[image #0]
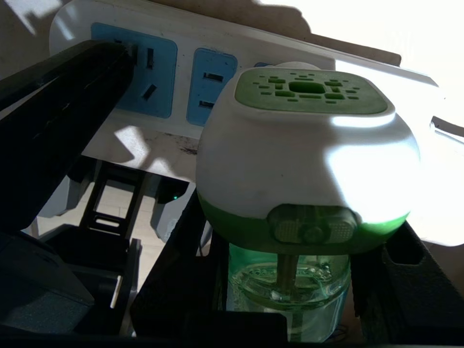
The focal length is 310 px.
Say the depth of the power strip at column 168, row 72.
~170 mm
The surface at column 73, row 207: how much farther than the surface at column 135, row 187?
~147 mm
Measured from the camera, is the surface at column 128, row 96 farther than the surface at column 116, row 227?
No
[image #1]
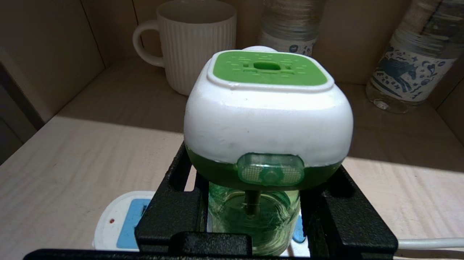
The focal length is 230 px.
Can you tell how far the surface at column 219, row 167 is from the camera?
~66 mm
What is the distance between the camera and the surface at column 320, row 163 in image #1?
~65 mm
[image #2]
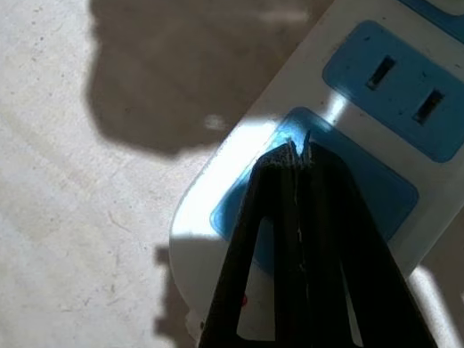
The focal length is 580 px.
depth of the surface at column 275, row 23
~165 mm
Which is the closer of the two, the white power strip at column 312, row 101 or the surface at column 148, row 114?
The white power strip at column 312, row 101
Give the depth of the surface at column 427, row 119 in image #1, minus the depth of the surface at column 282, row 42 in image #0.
134 mm
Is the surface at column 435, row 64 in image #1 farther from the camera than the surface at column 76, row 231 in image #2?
Yes
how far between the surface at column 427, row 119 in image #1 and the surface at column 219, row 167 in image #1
~342 mm
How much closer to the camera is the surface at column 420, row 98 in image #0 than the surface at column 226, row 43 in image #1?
118 mm
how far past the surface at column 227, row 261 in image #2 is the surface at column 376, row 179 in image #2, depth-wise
~28 mm
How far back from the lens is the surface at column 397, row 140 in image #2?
~130 mm
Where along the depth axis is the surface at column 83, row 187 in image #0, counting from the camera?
~961 mm
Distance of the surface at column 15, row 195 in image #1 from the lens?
~210 mm
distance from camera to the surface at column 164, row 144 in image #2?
~169 mm
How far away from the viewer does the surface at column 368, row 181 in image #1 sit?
~226 mm
